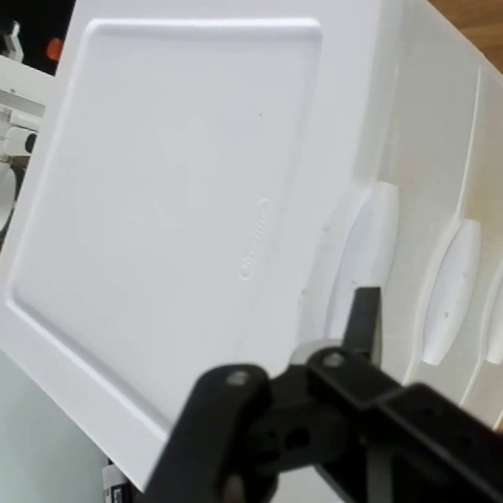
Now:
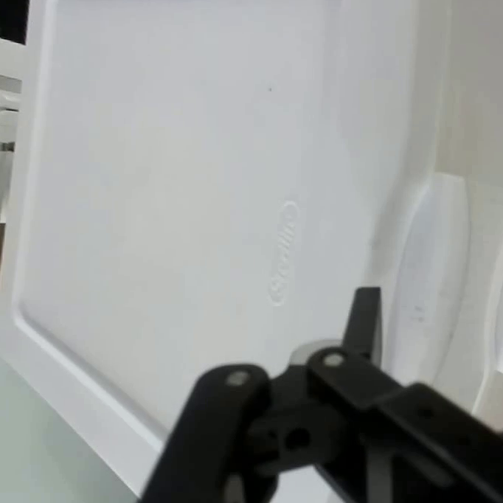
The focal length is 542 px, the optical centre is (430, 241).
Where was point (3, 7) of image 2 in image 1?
[26, 37]
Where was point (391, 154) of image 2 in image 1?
[344, 163]
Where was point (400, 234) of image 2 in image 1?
[345, 224]
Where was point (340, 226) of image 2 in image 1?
[301, 216]
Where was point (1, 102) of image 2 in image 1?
[14, 119]
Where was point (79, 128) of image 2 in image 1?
[93, 139]
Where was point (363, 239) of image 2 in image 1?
[317, 225]
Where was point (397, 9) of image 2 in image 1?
[359, 61]
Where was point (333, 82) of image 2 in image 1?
[308, 110]
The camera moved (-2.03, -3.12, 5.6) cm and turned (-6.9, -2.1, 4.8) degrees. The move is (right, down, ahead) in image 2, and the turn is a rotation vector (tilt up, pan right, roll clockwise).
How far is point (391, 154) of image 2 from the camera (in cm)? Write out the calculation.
Match in image 1: (344, 163)
Lens distortion: small
Without the rotation = (344, 163) rotated by (6.9, 2.1, -4.8) degrees = (353, 102)
Shift in y = 102 - 154 = -52 px
Pixels from centre = 102 - 241 = -139 px
Depth = (focal length * move down - pixels from centre * move ahead) / shift = (542 * (-3.12) - (-139) * 5.6) / (-52) = (-1691.04 - (-778.4)) / (-52) = -912.64 / (-52) = 17.6 cm
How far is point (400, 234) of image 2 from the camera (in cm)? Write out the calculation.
Match in image 1: (345, 224)
Lens distortion: small
Without the rotation = (345, 224) rotated by (6.9, 2.1, -4.8) degrees = (361, 165)
Shift in y = 165 - 234 = -69 px
Pixels from centre = 165 - 241 = -76 px
Depth = (focal length * move down - pixels from centre * move ahead) / shift = (542 * (-3.12) - (-76) * 5.6) / (-69) = (-1691.04 - (-425.6)) / (-69) = -1265.44 / (-69) = 18.3 cm
